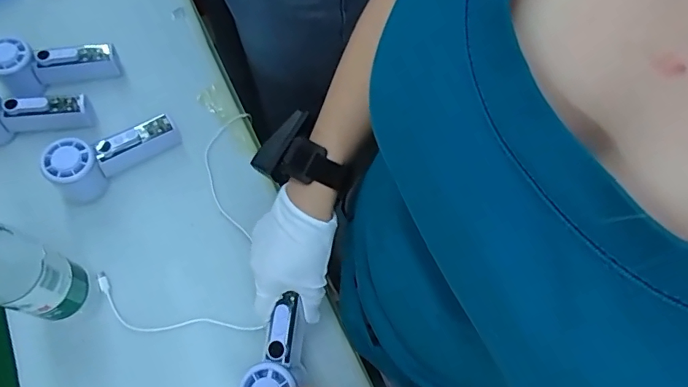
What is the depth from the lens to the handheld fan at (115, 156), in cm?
55.2
